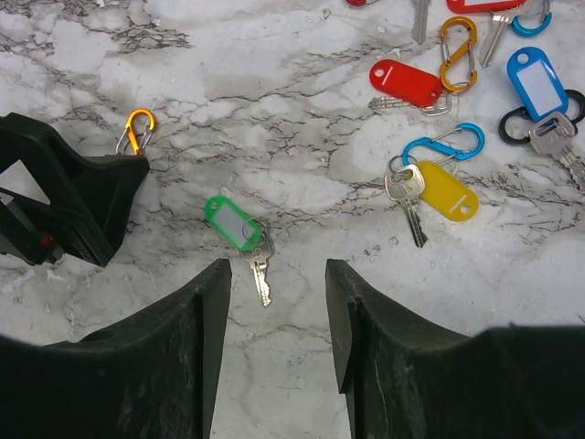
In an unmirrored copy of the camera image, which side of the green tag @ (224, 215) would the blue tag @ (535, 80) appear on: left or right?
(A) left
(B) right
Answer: B
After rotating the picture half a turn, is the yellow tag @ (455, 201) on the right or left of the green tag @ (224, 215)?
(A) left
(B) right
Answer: A
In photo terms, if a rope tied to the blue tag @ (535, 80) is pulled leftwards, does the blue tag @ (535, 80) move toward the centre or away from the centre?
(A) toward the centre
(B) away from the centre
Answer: A
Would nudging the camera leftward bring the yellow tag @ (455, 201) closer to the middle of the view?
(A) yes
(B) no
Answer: B
